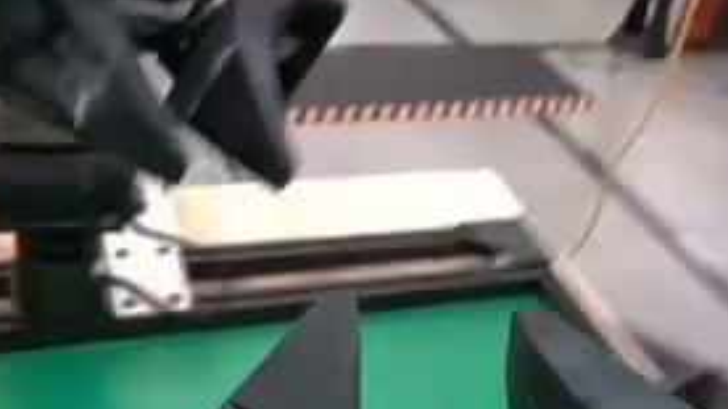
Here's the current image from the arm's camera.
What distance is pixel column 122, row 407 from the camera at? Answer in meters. 0.53m
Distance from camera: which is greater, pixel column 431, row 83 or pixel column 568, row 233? pixel column 431, row 83
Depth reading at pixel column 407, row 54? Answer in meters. 3.18m
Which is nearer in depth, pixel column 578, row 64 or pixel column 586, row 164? pixel column 586, row 164
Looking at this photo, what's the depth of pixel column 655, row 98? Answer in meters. 3.05m
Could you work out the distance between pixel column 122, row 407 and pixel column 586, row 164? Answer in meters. 2.39m
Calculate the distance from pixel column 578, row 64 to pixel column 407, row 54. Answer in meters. 0.71m
